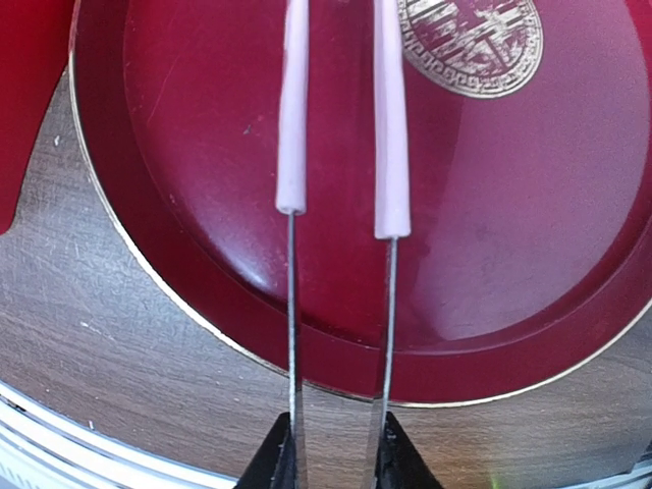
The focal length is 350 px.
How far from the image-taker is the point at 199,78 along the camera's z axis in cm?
11.2

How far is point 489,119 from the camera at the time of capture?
0.12 metres

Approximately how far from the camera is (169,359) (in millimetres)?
137

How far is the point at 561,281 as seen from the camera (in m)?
0.13

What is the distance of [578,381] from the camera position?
149mm

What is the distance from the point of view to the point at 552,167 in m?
0.12

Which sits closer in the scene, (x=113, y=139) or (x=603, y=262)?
(x=113, y=139)

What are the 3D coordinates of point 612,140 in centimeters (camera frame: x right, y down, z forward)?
(13.3, -4.8, 12.0)

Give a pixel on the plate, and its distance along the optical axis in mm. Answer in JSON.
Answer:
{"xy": [489, 224], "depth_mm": 126}

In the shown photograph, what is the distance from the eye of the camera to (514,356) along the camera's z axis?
0.13 meters

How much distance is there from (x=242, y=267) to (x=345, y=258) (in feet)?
0.13

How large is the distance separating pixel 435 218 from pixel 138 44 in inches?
5.39

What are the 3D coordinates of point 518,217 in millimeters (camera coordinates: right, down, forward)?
(76, -10, 126)

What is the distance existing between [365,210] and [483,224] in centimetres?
4.7

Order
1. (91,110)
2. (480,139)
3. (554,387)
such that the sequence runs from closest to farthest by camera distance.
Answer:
(91,110) → (480,139) → (554,387)

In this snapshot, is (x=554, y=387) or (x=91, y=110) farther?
(x=554, y=387)

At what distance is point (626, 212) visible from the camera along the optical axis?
127 millimetres

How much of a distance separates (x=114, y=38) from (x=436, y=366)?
187 mm
